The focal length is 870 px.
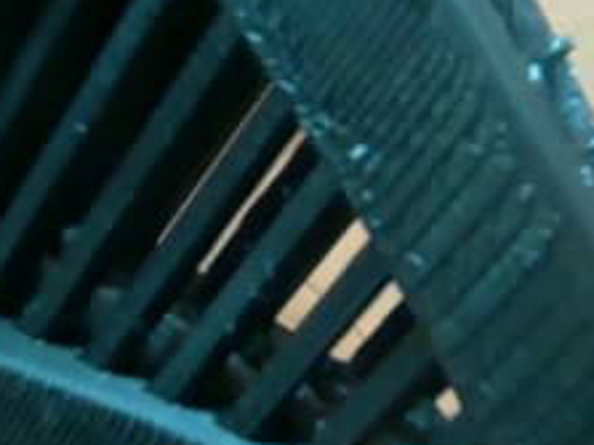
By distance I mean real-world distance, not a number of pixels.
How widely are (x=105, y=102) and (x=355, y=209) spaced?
1.8 cm

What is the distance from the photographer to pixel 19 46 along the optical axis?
55 millimetres

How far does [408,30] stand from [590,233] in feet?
0.042

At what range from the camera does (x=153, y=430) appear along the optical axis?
5.0 centimetres

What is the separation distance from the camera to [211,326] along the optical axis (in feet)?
0.168

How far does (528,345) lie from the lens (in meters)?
0.043

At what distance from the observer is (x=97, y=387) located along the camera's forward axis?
0.170ft

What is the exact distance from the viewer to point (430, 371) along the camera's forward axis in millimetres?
47

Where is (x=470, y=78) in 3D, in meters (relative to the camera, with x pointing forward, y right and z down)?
(0.042, 0.008, -0.007)

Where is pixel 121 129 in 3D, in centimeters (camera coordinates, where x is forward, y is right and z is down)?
(5.4, -1.1, -0.6)

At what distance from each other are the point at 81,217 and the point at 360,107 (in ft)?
0.071

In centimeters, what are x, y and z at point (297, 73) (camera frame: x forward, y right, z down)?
(4.4, 0.0, -0.7)

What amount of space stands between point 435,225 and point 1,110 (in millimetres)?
30

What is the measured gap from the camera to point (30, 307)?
56mm

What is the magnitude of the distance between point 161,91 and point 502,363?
26 millimetres

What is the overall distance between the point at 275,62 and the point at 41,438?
0.089 feet

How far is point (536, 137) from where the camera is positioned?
4.2 centimetres

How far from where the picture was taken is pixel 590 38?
60.2 cm
